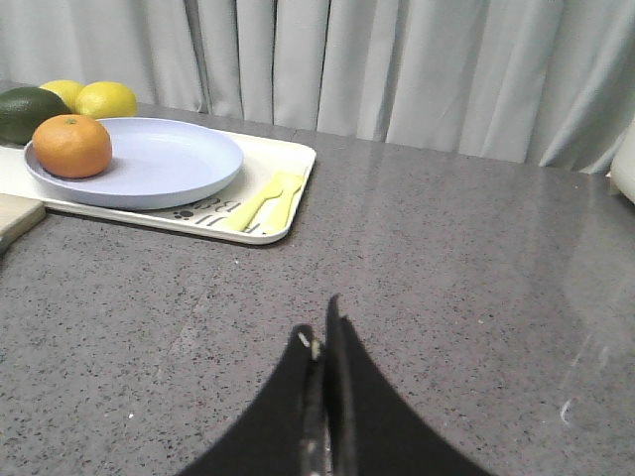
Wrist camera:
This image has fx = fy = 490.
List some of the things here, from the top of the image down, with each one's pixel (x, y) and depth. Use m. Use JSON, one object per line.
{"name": "yellow lemon", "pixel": [67, 90], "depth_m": 0.628}
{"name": "yellow lemon", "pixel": [106, 99], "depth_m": 0.621}
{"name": "dark green avocado", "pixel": [22, 109], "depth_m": 0.560}
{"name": "orange fruit", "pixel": [70, 146], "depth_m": 0.489}
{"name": "white tray", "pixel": [263, 157], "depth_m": 0.649}
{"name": "light blue plate", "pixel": [156, 164], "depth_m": 0.588}
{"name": "yellow plastic utensil", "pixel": [239, 219], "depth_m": 0.484}
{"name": "yellow plastic utensil", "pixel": [276, 221], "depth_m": 0.490}

